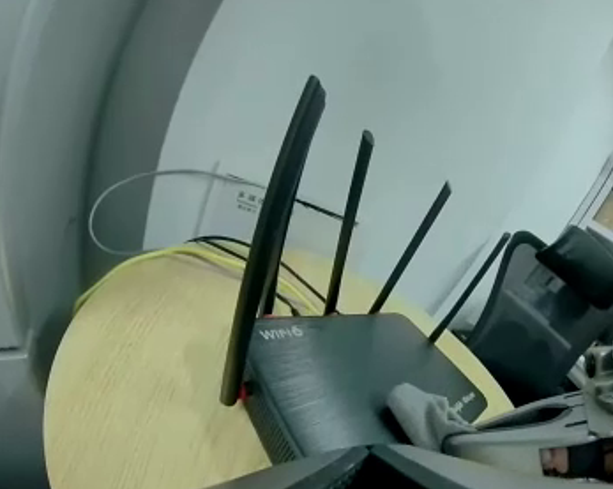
Could you estimate how much farther the surface at (594, 119) is from the camera than the surface at (212, 150)? Roughly is fine. Use a full sentence.
With the surface at (212, 150) set to zero depth, the surface at (594, 119) sits at 456 mm.

What's the depth of the surface at (421, 315) in this frame? Roughly is fine. Use a full sentence.
From the lens, the surface at (421, 315) is about 506 mm away.

Camera distance of the surface at (382, 265)? Roughly is fine. Use a full sentence.
The camera's distance to the surface at (382, 265) comes out to 699 mm.

Which one is less deep in the scene, the surface at (271, 101) or the surface at (433, 173)? Use a full sentence.
In the comparison between the surface at (271, 101) and the surface at (433, 173), the closer to the camera is the surface at (271, 101).

Determine the distance from the surface at (433, 173) to the surface at (327, 361). Roughly is fine. Use a full sentence.
The surface at (327, 361) lies at a distance from the surface at (433, 173) of about 571 mm.

Find the distance between the surface at (327, 361) and the camera. Roughly is fine. Use a full sentence.
The surface at (327, 361) sits 210 mm from the camera.

Find the real distance, not the image one, between the surface at (271, 101) and the surface at (594, 119). Roughly is fine. Use a full sentence.
As the crow flies, the surface at (271, 101) to the surface at (594, 119) is 1711 mm.

